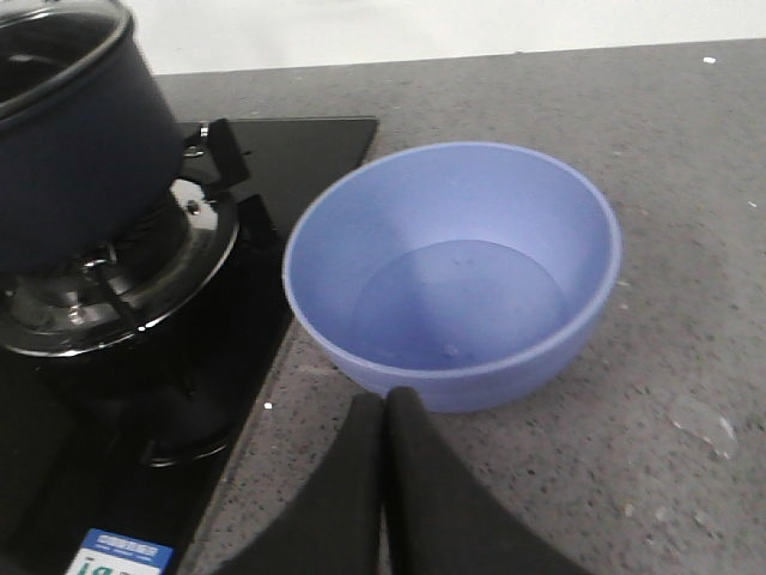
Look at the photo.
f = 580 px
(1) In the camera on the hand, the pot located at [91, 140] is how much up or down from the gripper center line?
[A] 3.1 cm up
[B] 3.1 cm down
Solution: A
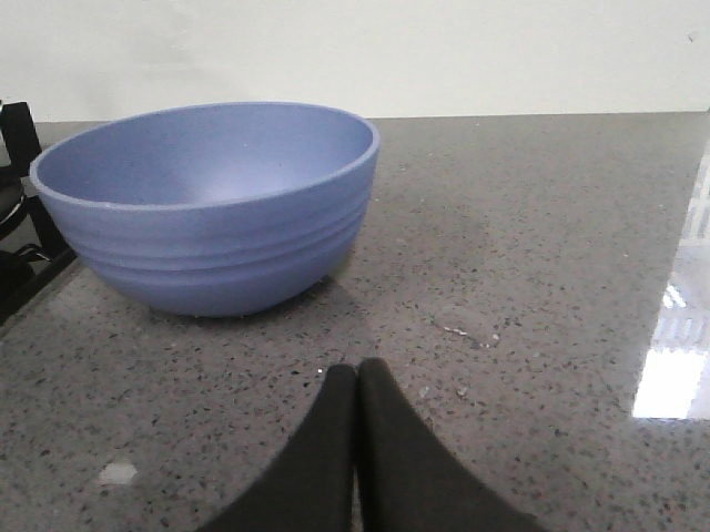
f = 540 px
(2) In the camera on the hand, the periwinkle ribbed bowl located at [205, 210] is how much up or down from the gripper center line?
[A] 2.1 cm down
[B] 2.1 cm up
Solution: B
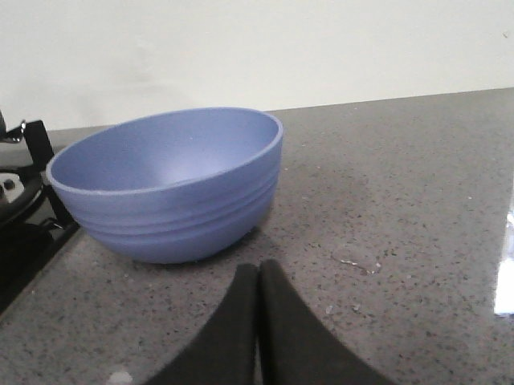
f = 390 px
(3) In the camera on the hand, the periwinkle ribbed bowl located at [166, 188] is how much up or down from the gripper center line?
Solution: 0.3 cm up
